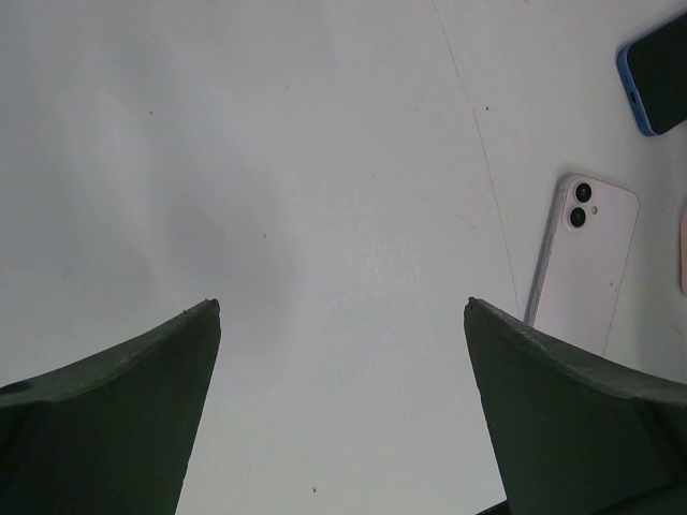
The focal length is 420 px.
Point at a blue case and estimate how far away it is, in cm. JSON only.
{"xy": [655, 71], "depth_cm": 30.0}
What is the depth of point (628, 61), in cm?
29.5
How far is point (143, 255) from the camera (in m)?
0.224
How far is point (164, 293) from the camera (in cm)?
22.9
